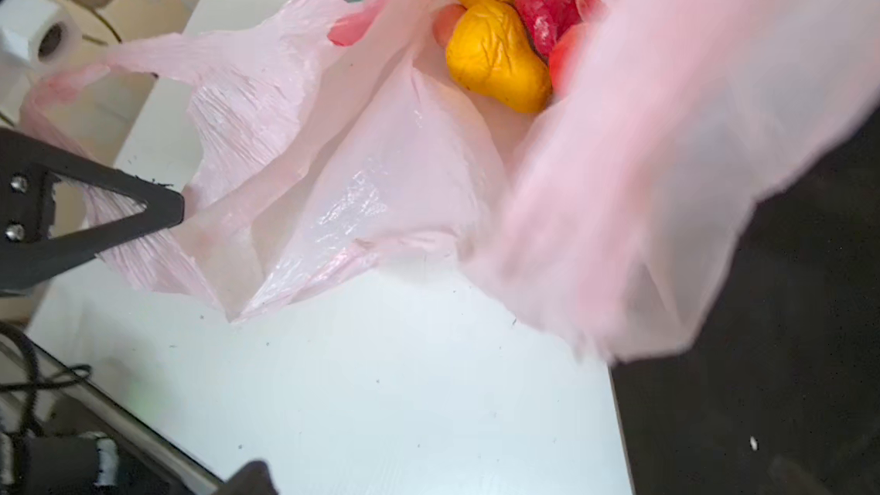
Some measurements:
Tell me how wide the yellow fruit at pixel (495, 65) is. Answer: About 71 mm.
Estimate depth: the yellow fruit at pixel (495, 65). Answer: About 351 mm.
